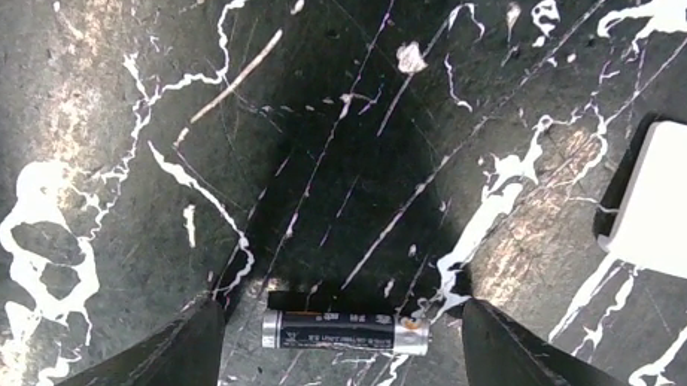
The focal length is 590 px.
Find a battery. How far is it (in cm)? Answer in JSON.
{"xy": [288, 330], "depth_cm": 14.6}
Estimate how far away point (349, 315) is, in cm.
15.1
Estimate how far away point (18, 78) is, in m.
0.127
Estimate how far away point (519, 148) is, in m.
0.136
